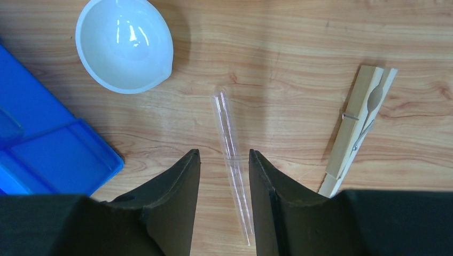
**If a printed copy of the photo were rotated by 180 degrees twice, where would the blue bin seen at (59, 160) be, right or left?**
left

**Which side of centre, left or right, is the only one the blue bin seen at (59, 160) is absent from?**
right

